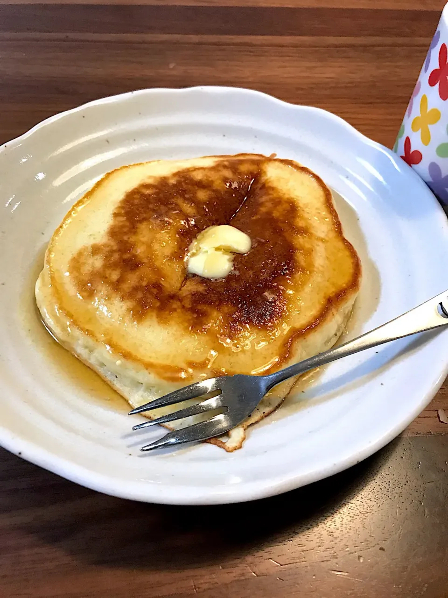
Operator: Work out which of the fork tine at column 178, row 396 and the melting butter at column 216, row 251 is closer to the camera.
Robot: The fork tine.
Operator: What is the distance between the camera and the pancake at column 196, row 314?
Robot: The pancake at column 196, row 314 sits about 26.4 centimeters away.
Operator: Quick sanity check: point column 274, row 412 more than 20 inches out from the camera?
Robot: No.
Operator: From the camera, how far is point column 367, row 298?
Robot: Estimated at 29.1 centimeters.
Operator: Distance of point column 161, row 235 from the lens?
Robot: It's about 28.6 centimeters away.
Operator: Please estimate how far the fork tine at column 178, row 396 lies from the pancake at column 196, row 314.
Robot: I'd say 3.6 centimeters.
